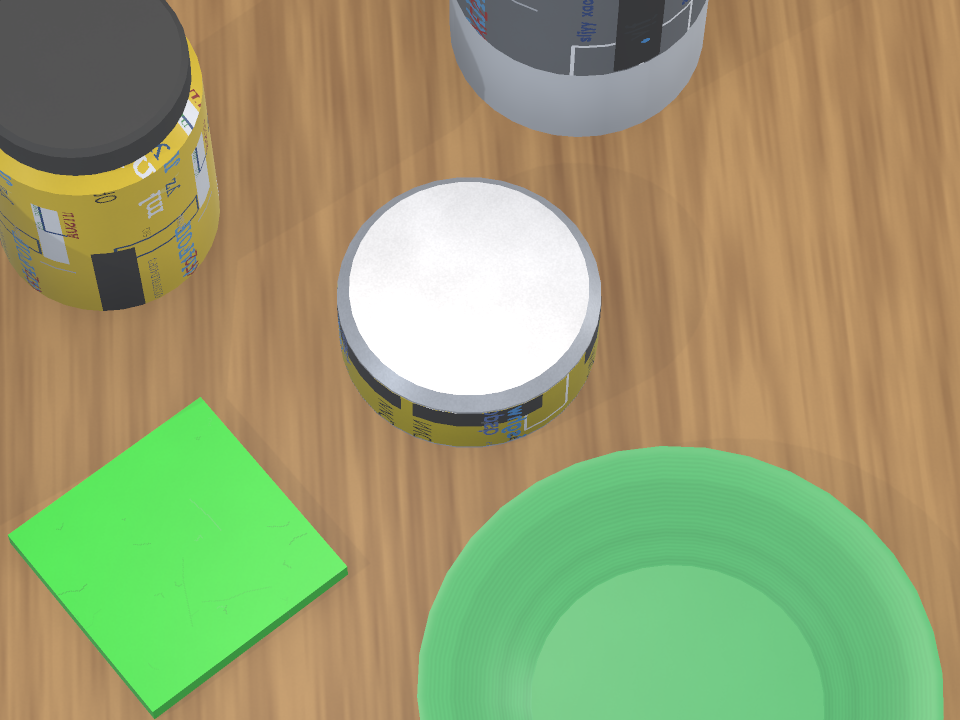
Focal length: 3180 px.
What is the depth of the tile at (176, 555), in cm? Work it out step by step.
Physical span ≈ 7.7 cm
Edges: (80, 627), (274, 482)
Span in the image = sqrt((274 - 80)^2 + (627 - 482)^2) = 242 px
Distance from the camera = focal length * physical span / span in the image = 3180 * 7.7 / 242 = 101.2 cm
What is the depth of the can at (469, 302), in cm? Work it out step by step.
Physical span ≈ 8.8 cm
Edges: (469, 177), (469, 447)
Span in the image = 447 - 177 = 270 px
Distance from the camera = focal length * physical span / span in the image = 3180 * 8.8 / 270 = 103.6 cm
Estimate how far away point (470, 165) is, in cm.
107.5
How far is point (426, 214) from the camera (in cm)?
102.7
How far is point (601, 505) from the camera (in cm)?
100.6
